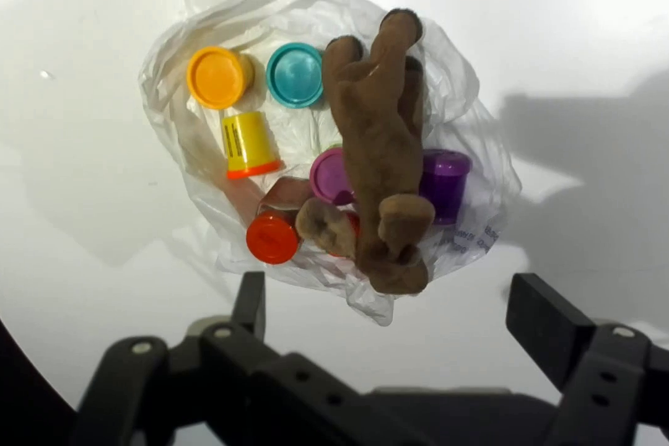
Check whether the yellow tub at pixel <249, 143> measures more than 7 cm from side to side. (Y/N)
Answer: N
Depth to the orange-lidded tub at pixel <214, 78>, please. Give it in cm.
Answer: approx. 38.7 cm
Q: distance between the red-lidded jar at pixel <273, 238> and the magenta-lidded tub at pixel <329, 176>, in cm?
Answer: approx. 7.7 cm
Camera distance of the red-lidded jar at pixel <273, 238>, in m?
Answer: approx. 0.371 m
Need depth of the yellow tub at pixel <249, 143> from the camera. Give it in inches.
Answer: approx. 16.3 in
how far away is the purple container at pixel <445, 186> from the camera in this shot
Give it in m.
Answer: approx. 0.396 m
